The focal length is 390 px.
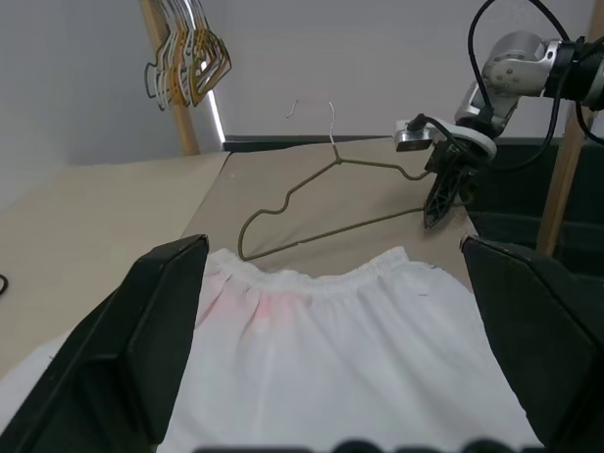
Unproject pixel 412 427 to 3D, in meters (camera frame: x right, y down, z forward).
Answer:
(0.077, 0.140, 0.267)

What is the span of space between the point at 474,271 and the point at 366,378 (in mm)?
228

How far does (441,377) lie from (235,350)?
0.17 m

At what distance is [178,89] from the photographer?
66.0cm

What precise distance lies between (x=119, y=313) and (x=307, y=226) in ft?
1.51

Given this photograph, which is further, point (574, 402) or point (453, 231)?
point (453, 231)

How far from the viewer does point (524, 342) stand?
0.252 feet

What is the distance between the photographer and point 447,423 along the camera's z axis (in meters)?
0.27

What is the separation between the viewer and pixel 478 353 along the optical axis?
0.30 m

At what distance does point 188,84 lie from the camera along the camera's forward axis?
66.3 centimetres

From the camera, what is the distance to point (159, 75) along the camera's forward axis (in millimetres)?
674

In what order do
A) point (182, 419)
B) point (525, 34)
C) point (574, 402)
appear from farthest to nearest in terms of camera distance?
1. point (525, 34)
2. point (182, 419)
3. point (574, 402)

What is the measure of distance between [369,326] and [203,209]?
365mm

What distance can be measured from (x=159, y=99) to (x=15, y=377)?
1.579 ft

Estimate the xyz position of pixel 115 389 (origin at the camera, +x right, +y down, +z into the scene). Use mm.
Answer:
(-30, 27, 62)

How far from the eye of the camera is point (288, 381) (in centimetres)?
30.9

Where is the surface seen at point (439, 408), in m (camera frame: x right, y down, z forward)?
(0.099, 0.131, 0.276)

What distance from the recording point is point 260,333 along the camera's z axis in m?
0.35

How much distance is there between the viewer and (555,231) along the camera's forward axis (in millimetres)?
813

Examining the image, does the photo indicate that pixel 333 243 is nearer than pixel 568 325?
No

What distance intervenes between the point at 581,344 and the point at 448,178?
1.342 feet

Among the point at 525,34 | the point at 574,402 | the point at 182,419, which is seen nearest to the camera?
the point at 574,402

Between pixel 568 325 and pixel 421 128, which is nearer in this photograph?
pixel 568 325
